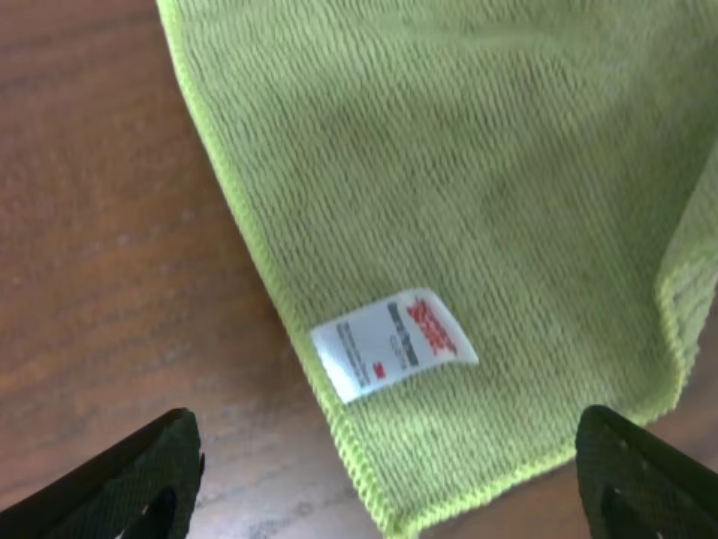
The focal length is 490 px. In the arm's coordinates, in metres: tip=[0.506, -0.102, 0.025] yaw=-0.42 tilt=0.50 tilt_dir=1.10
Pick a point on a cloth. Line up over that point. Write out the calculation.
Cloth: at (527, 156)
Spot straight below the gripper: (377, 411)
Error right in the picture: about 0.039 m
Error up in the picture: about 0.067 m
Picture right, in the arm's axes = (cos(yaw), sin(yaw)) = (cos(-0.42), sin(-0.42)) = (0.913, -0.408)
Picture up, in the arm's axes = (-sin(yaw), cos(yaw)) = (0.408, 0.913)
Move = error right * picture right + error up * picture up = 0.039 * (0.913, -0.408) + 0.067 * (0.408, 0.913) = (0.063, 0.045) m
Target = tip + move = (0.506, -0.102) + (0.063, 0.045) = (0.569, -0.057) m
Length of the move = sqrt(0.063^2 + 0.045^2) = 0.077 m
Lined up already (within 0.02 m)? 0.077 >= 0.02, so no
